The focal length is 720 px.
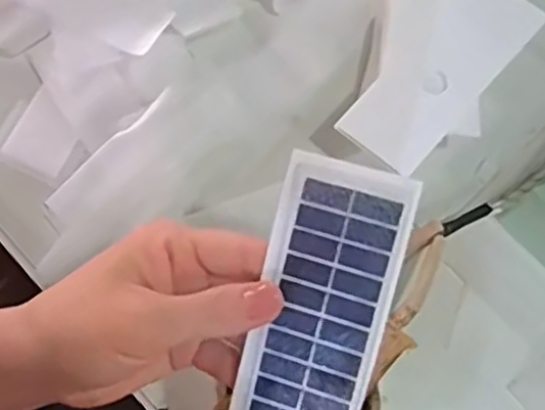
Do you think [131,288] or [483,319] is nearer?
[131,288]

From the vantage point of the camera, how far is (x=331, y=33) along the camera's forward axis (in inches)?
18.96

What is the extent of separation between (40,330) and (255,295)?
0.09 m

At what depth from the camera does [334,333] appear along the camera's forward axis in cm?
29.1

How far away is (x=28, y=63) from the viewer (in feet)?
1.56

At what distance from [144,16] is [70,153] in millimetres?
103

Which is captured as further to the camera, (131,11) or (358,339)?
(131,11)

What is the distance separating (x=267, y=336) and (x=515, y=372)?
195 mm

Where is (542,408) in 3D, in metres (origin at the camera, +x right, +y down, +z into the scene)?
(0.150, 0.113, 0.420)

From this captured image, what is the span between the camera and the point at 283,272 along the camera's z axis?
11.48 inches

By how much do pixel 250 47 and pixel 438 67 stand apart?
0.12m

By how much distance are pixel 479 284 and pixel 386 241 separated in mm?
182

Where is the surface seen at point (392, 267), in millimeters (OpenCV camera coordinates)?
(46, 24, 282)

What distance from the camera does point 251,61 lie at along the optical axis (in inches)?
18.48

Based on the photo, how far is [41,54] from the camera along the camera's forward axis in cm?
47.5

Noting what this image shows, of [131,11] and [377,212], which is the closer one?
[377,212]

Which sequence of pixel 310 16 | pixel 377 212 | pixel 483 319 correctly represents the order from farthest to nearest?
1. pixel 310 16
2. pixel 483 319
3. pixel 377 212

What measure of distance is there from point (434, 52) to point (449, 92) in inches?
1.11

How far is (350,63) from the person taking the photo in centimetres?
47.6

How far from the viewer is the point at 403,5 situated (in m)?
0.46

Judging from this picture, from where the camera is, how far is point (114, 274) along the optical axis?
0.29 meters

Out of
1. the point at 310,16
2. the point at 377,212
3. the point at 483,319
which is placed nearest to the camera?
the point at 377,212

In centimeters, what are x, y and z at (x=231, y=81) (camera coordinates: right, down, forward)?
(-2.7, -8.0, 46.3)
